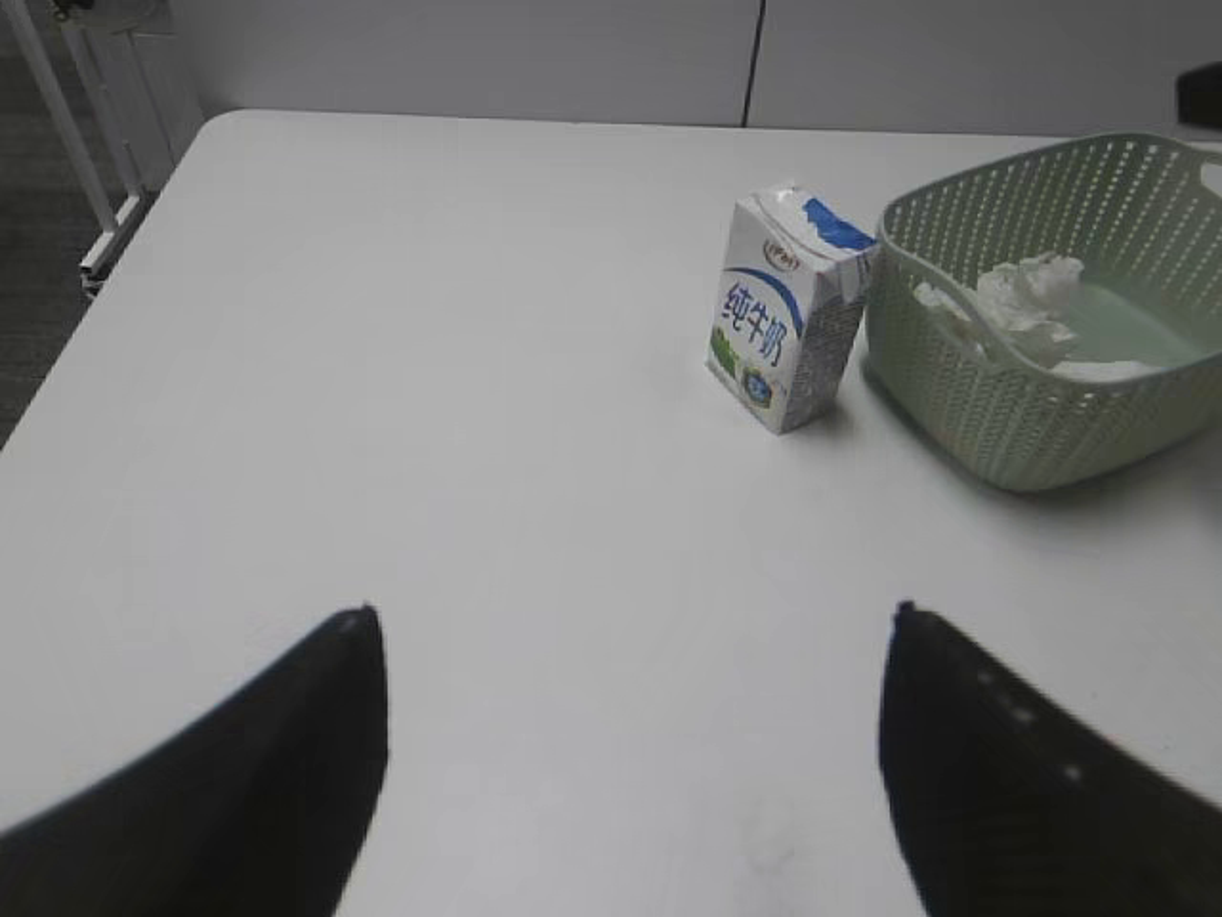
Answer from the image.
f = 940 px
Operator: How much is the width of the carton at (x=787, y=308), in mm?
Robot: Something like 68 millimeters.
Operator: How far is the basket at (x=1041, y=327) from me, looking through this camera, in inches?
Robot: Estimated at 18.2 inches.
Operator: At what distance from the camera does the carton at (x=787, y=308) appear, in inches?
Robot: Depth: 16.5 inches.
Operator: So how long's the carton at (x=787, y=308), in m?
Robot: Roughly 0.115 meters.
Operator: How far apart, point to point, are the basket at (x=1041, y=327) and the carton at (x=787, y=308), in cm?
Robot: roughly 13.9 centimeters
